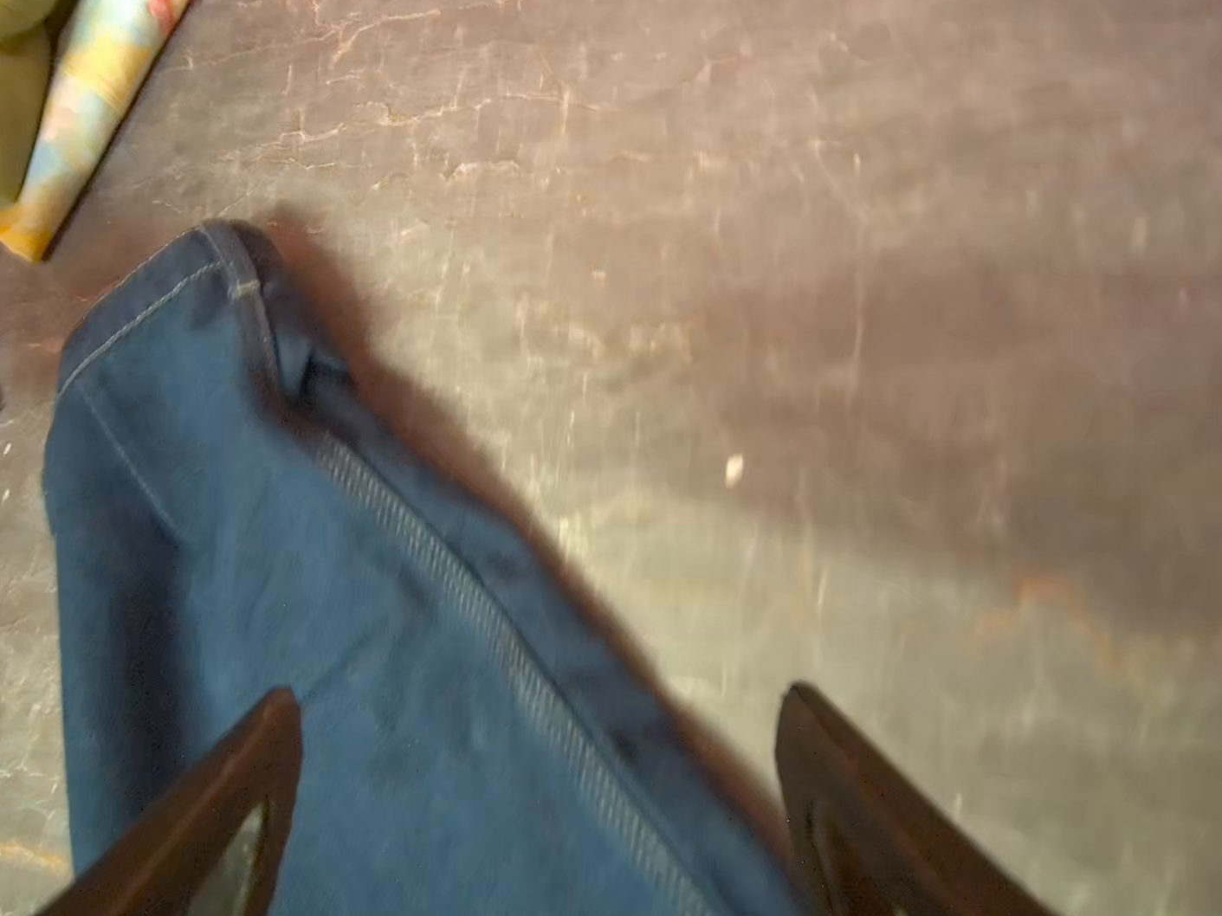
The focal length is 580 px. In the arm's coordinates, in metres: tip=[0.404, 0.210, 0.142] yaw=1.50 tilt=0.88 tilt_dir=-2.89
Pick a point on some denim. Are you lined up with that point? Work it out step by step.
Denim: pixel (272, 554)
Spot straight below the gripper: (658, 674)
Gap right in the picture ~ -0.153 m
Gap up in the picture ~ 0.040 m
Picture right, in the arm's axes = (cos(yaw), sin(yaw)) = (cos(1.50), sin(1.50)) = (0.071, 0.997)
Picture up, in the arm's axes = (-sin(yaw), cos(yaw)) = (-0.997, 0.071)
Move = gap right * picture right + gap up * picture up = -0.153 * (0.071, 0.997) + 0.040 * (-0.997, 0.071) = (-0.051, -0.150) m
Target = tip + move = (0.404, 0.210) + (-0.051, -0.150) = (0.353, 0.060) m
Length of the move = sqrt((-0.051)**2 + (-0.150)**2) = 0.158 m
Lined up (within 0.02 m)? 0.158 >= 0.02, so no
